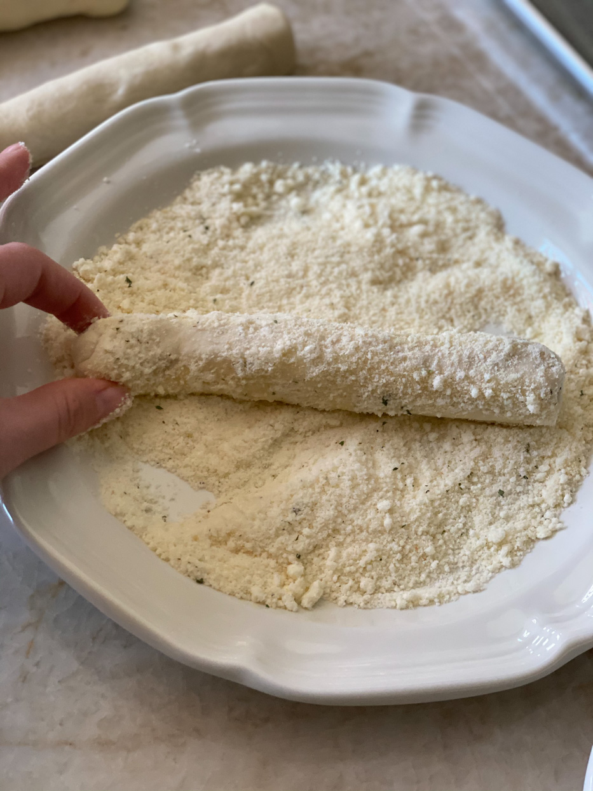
The surface at (239, 505) is at a depth of 0.273 m.
Going straight from the dough roll in cheese at (326, 366) to the surface at (241, 631) covers 0.088 m.
The camera is separated from the dough roll in cheese at (326, 366) by 0.277 m.
The surface at (406, 547) lies at roughly 0.271 m from the camera.
The camera sees the surface at (146, 507) at a depth of 0.273 m.
